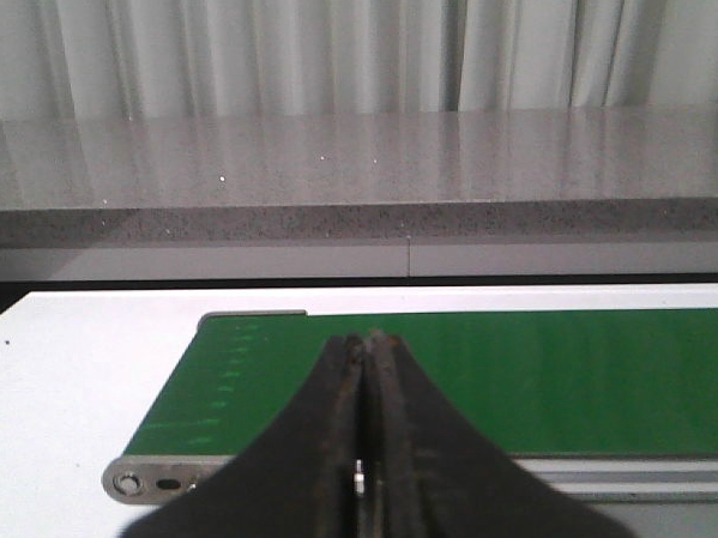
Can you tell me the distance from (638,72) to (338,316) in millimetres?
944

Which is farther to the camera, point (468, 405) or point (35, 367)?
point (35, 367)

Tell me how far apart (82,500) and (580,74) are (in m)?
1.065

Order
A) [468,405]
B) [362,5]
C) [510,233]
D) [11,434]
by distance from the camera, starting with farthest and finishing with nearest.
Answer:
[362,5] > [510,233] > [11,434] > [468,405]

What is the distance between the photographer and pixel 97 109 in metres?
1.103

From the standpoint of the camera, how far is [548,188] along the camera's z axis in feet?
2.012

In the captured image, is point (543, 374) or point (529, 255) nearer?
point (543, 374)

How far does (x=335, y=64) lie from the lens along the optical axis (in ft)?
3.538

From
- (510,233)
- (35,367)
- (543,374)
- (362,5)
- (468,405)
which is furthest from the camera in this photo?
(362,5)

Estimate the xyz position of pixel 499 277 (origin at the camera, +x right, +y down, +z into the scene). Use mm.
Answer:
(151, 9, 634)

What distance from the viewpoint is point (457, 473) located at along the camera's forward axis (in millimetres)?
72

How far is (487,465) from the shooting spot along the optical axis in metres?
0.074

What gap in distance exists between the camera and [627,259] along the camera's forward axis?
24.18 inches

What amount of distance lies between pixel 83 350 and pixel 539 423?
40.6cm

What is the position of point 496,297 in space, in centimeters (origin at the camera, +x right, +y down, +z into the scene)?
(14.0, 2.9, 59.9)

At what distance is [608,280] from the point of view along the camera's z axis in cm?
62.6

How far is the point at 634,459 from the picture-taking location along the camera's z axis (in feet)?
0.935

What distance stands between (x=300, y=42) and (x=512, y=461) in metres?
1.078

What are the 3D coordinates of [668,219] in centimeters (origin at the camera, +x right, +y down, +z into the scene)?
(30.6, -4.9, 58.3)

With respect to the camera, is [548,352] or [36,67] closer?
[548,352]

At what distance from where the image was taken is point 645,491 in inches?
11.40

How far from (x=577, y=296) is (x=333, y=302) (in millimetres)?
245

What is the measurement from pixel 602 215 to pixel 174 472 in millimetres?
467
